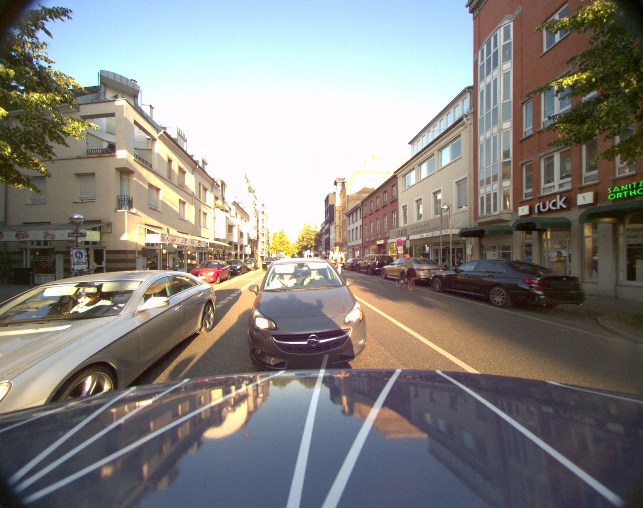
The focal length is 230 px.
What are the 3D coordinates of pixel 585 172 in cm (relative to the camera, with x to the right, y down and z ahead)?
(964, -309, 830)

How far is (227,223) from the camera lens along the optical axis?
32.7 meters

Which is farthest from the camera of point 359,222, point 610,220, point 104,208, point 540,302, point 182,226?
point 359,222

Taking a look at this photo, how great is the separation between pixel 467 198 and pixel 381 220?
1342 centimetres

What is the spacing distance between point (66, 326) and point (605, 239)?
1409 centimetres

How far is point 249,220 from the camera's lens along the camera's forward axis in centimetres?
4982

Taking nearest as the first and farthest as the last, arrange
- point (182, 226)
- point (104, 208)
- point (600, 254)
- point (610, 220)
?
point (610, 220), point (600, 254), point (104, 208), point (182, 226)

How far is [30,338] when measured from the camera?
236 cm

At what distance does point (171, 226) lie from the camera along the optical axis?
57.4ft

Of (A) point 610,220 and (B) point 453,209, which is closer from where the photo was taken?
(A) point 610,220

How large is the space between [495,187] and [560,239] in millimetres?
3761

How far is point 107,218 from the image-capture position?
12.8 m

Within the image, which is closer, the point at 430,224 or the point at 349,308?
the point at 349,308

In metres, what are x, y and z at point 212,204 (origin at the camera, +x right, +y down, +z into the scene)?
(-12.85, -6.04, 26.36)

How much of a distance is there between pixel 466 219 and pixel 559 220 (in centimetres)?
508

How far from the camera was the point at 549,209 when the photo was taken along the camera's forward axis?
920 centimetres

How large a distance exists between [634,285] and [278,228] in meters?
63.9

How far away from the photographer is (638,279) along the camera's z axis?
291 inches

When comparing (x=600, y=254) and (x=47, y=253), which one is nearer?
(x=600, y=254)

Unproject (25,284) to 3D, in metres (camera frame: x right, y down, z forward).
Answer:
(-17.47, 1.64, 13.30)

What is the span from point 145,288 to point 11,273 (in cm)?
1924

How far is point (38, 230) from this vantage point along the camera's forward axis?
1362 centimetres

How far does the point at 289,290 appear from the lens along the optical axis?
4.81 m
